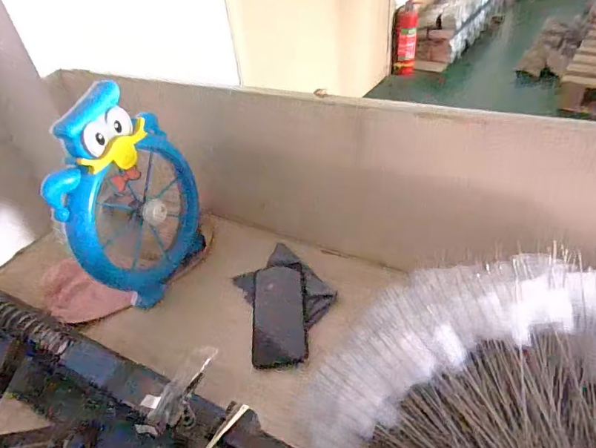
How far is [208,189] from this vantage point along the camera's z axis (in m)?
0.741

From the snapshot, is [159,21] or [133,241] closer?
[133,241]

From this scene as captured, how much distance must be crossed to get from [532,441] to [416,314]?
0.158 metres

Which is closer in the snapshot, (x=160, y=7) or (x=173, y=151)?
(x=173, y=151)

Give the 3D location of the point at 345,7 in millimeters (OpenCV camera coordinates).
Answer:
(247, -1115, 2168)

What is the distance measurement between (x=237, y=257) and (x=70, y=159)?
0.313m

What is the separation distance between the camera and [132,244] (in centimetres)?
65.2

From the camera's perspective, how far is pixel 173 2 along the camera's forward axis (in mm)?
1231

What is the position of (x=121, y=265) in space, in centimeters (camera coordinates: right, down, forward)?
(-27.0, 6.3, 64.1)

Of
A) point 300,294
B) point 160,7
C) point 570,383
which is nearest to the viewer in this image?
point 570,383

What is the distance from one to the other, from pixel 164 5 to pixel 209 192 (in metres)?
0.754

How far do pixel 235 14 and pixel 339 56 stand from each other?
0.769 m

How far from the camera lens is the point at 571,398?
1.307 ft

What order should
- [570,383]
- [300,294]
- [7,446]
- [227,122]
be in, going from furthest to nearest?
[227,122] > [300,294] > [570,383] > [7,446]

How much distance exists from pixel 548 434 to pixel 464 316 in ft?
0.437

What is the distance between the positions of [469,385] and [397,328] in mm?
86

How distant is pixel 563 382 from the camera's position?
1.313 ft

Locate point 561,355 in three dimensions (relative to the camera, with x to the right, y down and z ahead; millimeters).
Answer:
(250, 125, 398)

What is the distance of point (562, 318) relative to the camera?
386 millimetres

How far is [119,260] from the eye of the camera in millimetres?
637

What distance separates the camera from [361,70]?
2621 millimetres

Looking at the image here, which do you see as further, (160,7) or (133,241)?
(160,7)

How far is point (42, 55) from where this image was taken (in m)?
0.779
